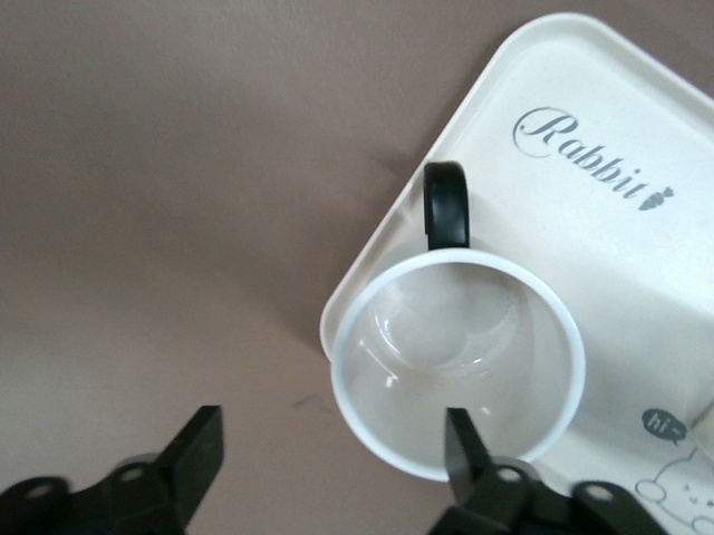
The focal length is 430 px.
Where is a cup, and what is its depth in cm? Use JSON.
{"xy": [452, 326], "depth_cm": 24.5}
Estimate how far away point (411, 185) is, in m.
0.225
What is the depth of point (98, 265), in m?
0.269
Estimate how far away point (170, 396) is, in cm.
28.4
